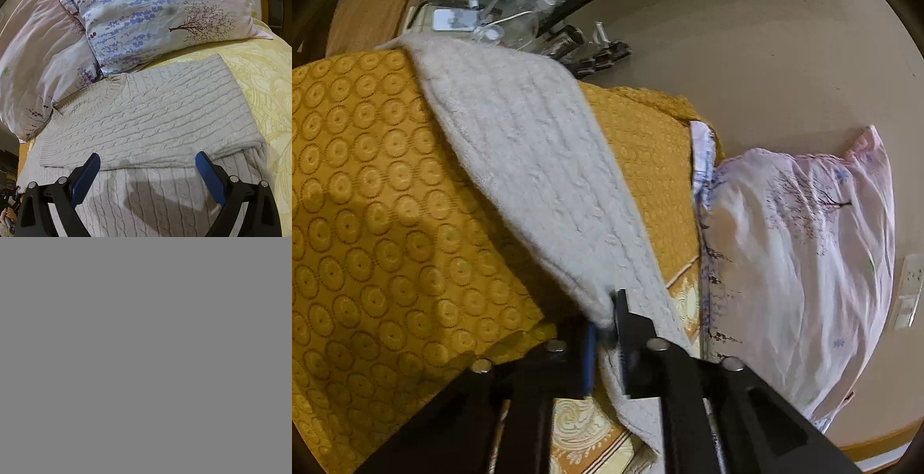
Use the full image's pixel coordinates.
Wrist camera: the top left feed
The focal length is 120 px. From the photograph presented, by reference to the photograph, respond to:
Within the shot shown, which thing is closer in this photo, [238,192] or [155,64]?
[238,192]

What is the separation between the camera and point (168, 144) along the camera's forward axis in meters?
0.137

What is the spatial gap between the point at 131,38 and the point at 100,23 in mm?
62

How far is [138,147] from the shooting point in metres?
0.146

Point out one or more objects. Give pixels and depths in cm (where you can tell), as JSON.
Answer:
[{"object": "pillows", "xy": [149, 25], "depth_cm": 15.4}, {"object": "bed", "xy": [280, 110]}]

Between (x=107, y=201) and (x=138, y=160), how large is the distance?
2.74 inches

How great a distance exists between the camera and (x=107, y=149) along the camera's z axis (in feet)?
0.527

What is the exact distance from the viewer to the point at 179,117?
5.84 inches

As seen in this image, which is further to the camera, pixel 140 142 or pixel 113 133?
pixel 113 133

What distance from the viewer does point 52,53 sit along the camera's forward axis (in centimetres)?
17.9

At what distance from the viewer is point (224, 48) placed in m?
0.179

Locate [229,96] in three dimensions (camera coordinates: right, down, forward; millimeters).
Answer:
(97, -25, 119)

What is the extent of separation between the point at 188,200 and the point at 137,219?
0.195 ft

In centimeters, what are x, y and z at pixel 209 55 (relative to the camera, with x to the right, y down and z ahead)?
(11.3, -11.4, 18.2)

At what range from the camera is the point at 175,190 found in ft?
0.352

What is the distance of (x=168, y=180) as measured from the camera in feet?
0.378

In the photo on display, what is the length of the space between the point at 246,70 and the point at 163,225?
243mm

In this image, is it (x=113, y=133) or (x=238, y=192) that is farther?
(x=113, y=133)
